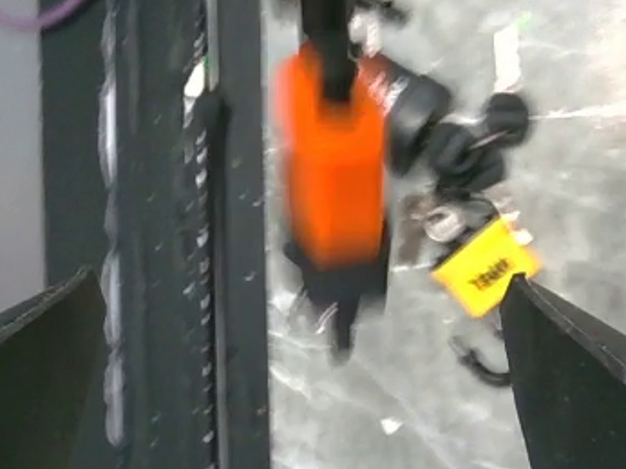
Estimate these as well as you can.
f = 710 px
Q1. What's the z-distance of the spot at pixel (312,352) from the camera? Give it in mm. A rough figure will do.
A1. 425 mm

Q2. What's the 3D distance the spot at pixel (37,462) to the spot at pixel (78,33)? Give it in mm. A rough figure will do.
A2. 403 mm

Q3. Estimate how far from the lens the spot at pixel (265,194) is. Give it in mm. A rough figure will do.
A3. 437 mm

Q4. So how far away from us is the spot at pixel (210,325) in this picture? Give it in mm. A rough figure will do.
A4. 445 mm

